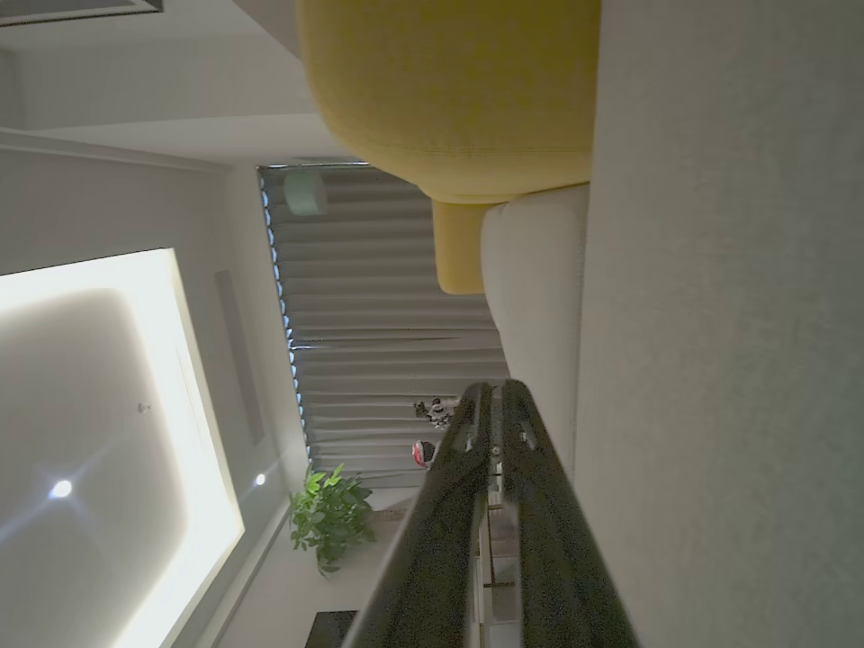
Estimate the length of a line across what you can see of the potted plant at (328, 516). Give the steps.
Real span ≈ 72.2 cm
Opposite edges: (295, 548), (362, 486)
Span in the image = sqrt((362 - 295)^2 + (548 - 486)^2) = 91 px
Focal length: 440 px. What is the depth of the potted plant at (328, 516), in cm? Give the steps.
Depth = focal length * real span / span in the image = 440 * 72.2 / 91 = 349.1 cm
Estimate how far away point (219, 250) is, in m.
3.421
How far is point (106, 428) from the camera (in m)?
2.309
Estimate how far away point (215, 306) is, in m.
3.393
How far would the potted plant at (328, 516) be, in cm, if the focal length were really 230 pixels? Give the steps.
Depth = focal length * real span / span in the image = 230 * 72.2 / 91 = 182.5 cm
